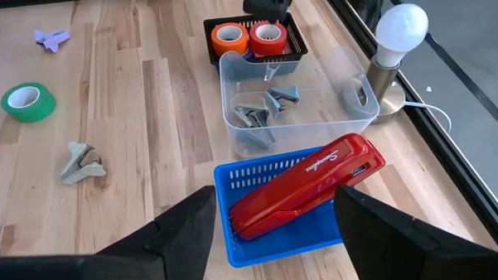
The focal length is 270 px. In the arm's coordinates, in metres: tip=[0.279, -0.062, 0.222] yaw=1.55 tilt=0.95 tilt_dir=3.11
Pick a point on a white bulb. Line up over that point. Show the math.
White bulb: at (398, 41)
Spot straight below the gripper: (262, 279)
Offset right in the image ≈ 0.168 m
Offset up in the image ≈ 0.249 m
Image right, in the arm's axes = (cos(yaw), sin(yaw)) = (cos(1.55), sin(1.55)) = (0.021, 1.000)
Image up, in the arm's axes = (-sin(yaw), cos(yaw)) = (-1.000, 0.021)
Move = offset right · image right + offset up · image up = 0.168 · (0.021, 1.000) + 0.249 · (-1.000, 0.021) = (-0.245, 0.173) m
Target = tip + move = (0.279, -0.062) + (-0.245, 0.173) = (0.034, 0.111) m
Length of the move = √((-0.245)² + 0.173²) = 0.300 m
Lined up to begin with (within 0.02 m)? 0.300 ≥ 0.02, so no
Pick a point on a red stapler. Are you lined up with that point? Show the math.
Red stapler: at (306, 186)
Spot straight below the gripper: (262, 279)
Offset right in the image ≈ 0.041 m
Offset up in the image ≈ 0.068 m
Image right, in the arm's axes = (cos(yaw), sin(yaw)) = (cos(1.55), sin(1.55)) = (0.021, 1.000)
Image up, in the arm's axes = (-sin(yaw), cos(yaw)) = (-1.000, 0.021)
Move = offset right · image right + offset up · image up = 0.041 · (0.021, 1.000) + 0.068 · (-1.000, 0.021) = (-0.067, 0.042) m
Target = tip + move = (0.279, -0.062) + (-0.067, 0.042) = (0.212, -0.020) m
Length of the move = √((-0.067)² + 0.042²) = 0.079 m
Lined up (within 0.02 m)? 0.079 ≥ 0.02, so no
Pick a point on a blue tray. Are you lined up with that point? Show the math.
Blue tray: at (231, 240)
Spot straight below the gripper: (262, 279)
Offset right in the image ≈ -0.033 m
Offset up in the image ≈ 0.029 m
Image right, in the arm's axes = (cos(yaw), sin(yaw)) = (cos(1.55), sin(1.55)) = (0.021, 1.000)
Image up, in the arm's axes = (-sin(yaw), cos(yaw)) = (-1.000, 0.021)
Move = offset right · image right + offset up · image up = -0.033 · (0.021, 1.000) + 0.029 · (-1.000, 0.021) = (-0.030, -0.032) m
Target = tip + move = (0.279, -0.062) + (-0.030, -0.032) = (0.249, -0.094) m
Length of the move = √((-0.030)² + (-0.032)²) = 0.044 m
Lined up (within 0.02 m)? 0.044 ≥ 0.02, so no
